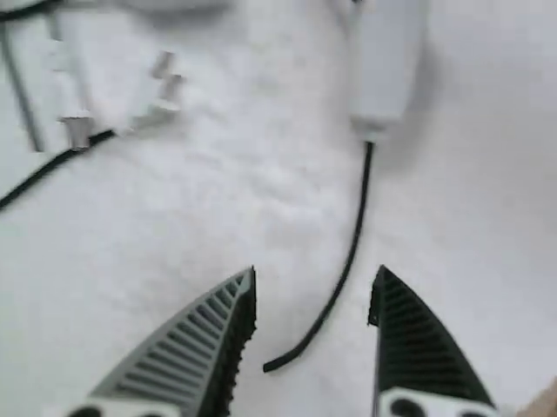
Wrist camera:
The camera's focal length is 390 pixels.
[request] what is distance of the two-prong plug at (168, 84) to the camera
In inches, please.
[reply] approximately 6.6in
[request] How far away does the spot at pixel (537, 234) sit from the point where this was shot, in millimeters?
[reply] approximately 146mm
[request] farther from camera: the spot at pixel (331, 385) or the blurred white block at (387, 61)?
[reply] the spot at pixel (331, 385)
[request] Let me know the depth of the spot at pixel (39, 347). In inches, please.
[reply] approximately 9.6in
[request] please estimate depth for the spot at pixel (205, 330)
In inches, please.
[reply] approximately 4.0in
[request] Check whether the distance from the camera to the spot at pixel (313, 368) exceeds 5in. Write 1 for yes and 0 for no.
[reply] 1
